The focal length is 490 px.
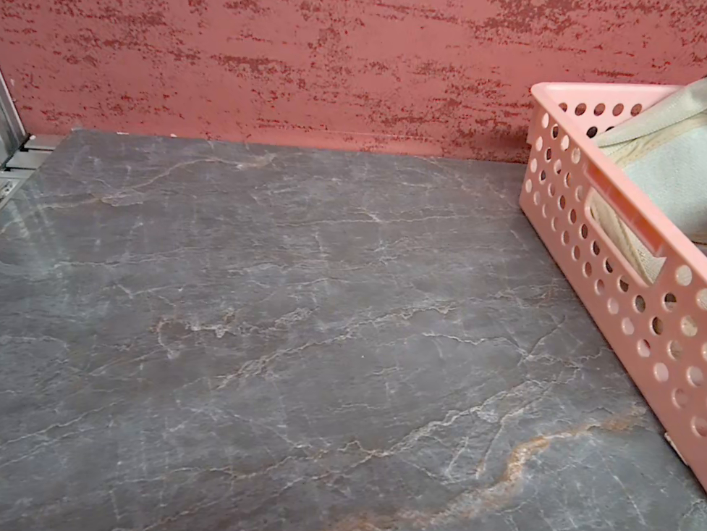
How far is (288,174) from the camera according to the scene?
0.389 metres

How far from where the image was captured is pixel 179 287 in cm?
28.9

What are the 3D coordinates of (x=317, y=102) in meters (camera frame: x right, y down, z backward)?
(-0.029, -0.129, -0.437)

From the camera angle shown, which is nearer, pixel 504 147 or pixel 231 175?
pixel 231 175

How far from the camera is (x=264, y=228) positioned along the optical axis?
0.336m

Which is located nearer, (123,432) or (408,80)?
(123,432)

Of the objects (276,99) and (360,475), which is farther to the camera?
(276,99)

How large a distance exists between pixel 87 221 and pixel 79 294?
68 mm

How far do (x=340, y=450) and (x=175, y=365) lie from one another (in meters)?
0.094

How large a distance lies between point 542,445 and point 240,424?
0.140m

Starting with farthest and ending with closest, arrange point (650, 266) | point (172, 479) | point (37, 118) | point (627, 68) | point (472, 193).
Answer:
point (37, 118), point (627, 68), point (472, 193), point (650, 266), point (172, 479)

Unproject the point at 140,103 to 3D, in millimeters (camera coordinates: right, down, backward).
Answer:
(-178, -126, -441)

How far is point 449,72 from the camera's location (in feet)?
1.369

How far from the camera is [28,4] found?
398 millimetres

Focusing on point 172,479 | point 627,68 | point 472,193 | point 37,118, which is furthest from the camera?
point 37,118

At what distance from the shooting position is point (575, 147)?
10.98 inches

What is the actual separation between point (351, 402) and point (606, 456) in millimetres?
123

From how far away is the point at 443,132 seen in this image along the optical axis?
447 millimetres

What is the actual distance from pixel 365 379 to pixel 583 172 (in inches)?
6.47

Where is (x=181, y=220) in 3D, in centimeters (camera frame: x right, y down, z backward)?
(-11.2, -2.6, -33.8)

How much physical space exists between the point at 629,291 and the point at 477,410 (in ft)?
0.323

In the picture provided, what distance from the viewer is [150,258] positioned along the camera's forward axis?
0.307 meters

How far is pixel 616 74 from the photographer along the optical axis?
415 millimetres
